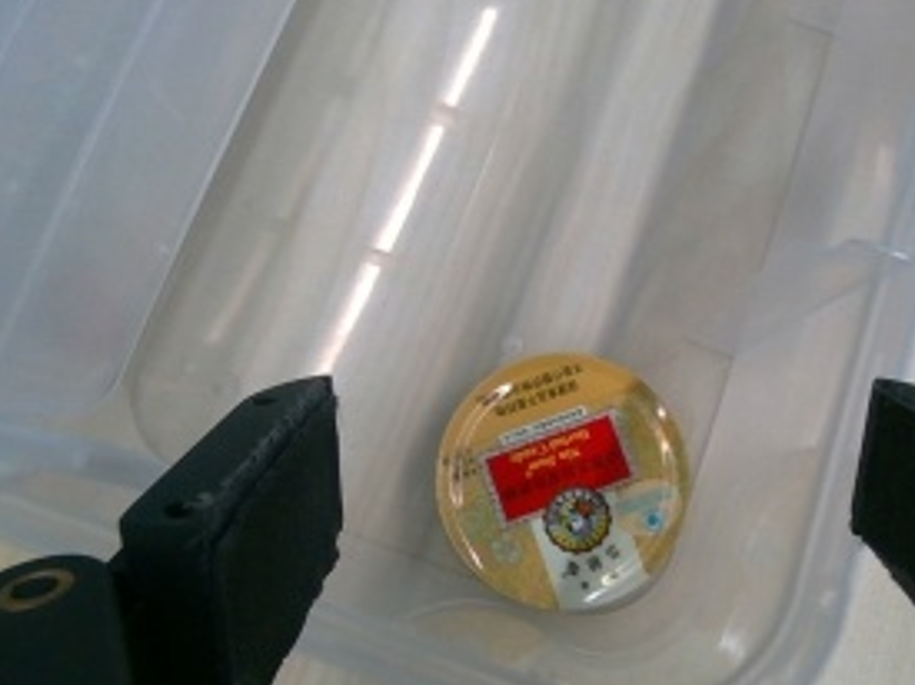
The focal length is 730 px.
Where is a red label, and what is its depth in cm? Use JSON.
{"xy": [563, 477], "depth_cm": 19.9}
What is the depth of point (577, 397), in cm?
20.2
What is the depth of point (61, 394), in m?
0.226
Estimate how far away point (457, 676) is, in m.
0.214
